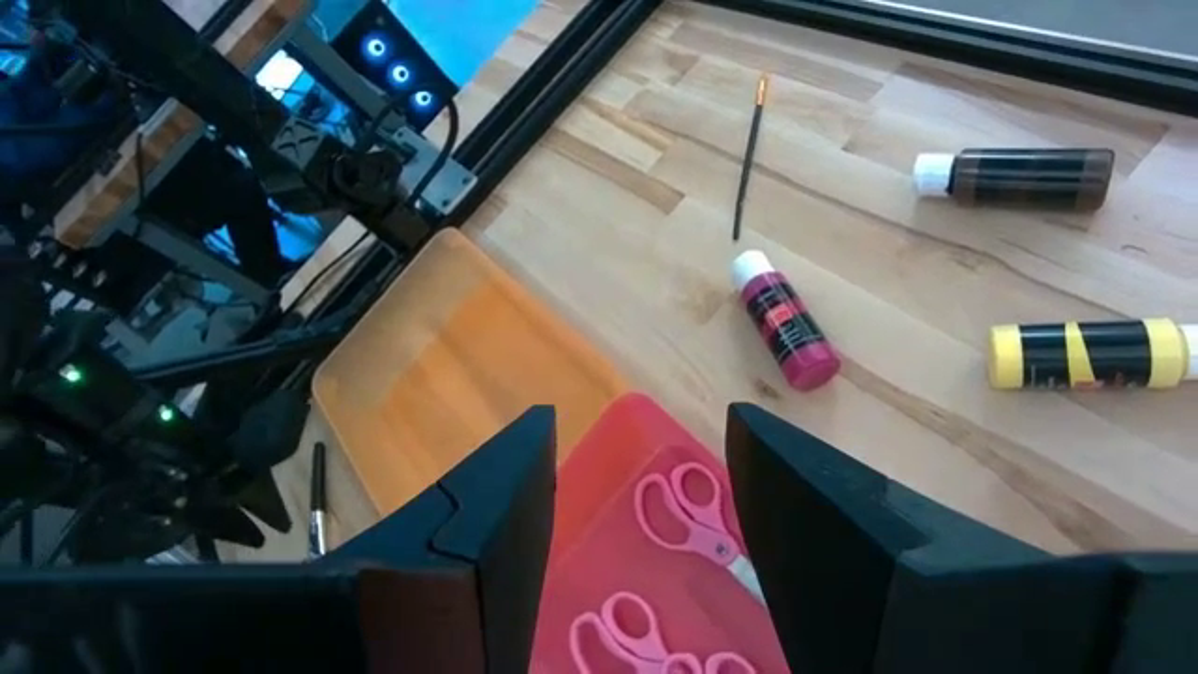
In a mirror-image copy of this picture, where would the yellow bottle seen at [1120, 352] be relative to the pink paint bottle seen at [809, 362]: right or left?
left

Which way would a fan aimed from the pink paint bottle seen at [809, 362] at the yellow bottle seen at [1120, 352] push the air, left or right as seen by the camera?
right

